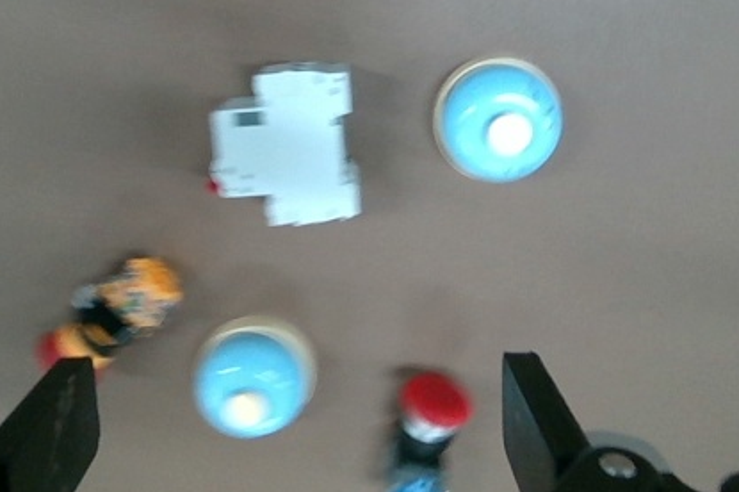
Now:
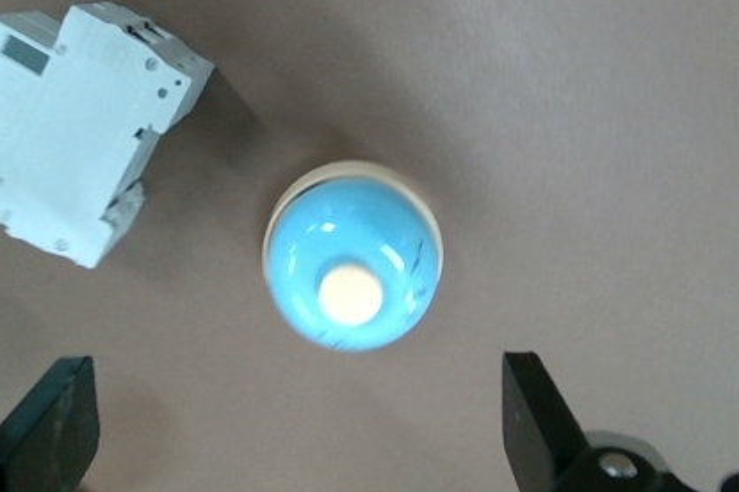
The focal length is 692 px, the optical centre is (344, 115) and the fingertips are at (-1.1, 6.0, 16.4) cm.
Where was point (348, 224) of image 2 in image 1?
[482, 99]
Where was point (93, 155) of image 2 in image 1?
[317, 150]
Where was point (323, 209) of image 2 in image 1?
[462, 101]
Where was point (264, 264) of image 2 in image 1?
[448, 158]
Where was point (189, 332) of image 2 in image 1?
[431, 230]
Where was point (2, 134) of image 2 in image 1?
[262, 170]
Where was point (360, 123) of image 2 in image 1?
[451, 41]
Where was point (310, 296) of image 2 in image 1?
[486, 152]
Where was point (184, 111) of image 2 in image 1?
[350, 95]
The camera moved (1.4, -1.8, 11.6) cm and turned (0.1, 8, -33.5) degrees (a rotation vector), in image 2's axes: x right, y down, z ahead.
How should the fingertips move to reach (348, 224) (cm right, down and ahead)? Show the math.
Match in image 1: (482, 99)
Lens distortion: small
Without the rotation = (482, 99) rotated by (-0.1, -8, 33.5) degrees = (375, 151)
Shift in y = 151 - 224 = -73 px
Pixels from centre = 151 - 115 = 36 px
Depth = (focal length * move down - pixels from centre * move ahead) / shift = (692 * (-1.8) - 36 * 11.6) / (-73) = (-1245.6 - 417.6) / (-73) = -1663.2 / (-73) = 22.8 cm
Right of the camera = (x - centre x) * depth / focal length = (348 - 344) * 22.8 / 692 = 0.1 cm
Down from the camera = (y - centre y) * depth / focal length = (224 - 115) * 22.8 / 692 = 3.6 cm
From the fingertips = (right, down, depth) - fingertips = (0.1, 3.6, 22.8) - (-1.1, 6.0, 16.4) = (1.2, -2.4, 6.4) cm
Between the fingers? no
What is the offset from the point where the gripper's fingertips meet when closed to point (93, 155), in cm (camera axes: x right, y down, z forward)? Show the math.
Match in image 1: (317, 150)
Lens distortion: small
Without the rotation = (317, 150) rotated by (-0.1, -8, 33.5) degrees = (209, 103)
Shift in x = 209 - 93 = 116 px
Pixels from centre = 209 - 344 = -135 px
Depth = (focal length * move right - pixels from centre * move ahead) / shift = (692 * 1.4 - (-135) * 11.6) / 116 = (968.8 - (-1566)) / 116 = 2534.8 / 116 = 21.9 cm
Right of the camera = (x - centre x) * depth / focal length = (93 - 344) * 21.9 / 692 = -7.9 cm
Down from the camera = (y - centre y) * depth / focal length = (155 - 115) * 21.9 / 692 = 1.3 cm
From the fingertips = (right, down, depth) - fingertips = (-7.9, 1.3, 21.9) - (-1.1, 6.0, 16.4) = (-6.8, -4.7, 5.5) cm
Between the fingers? no
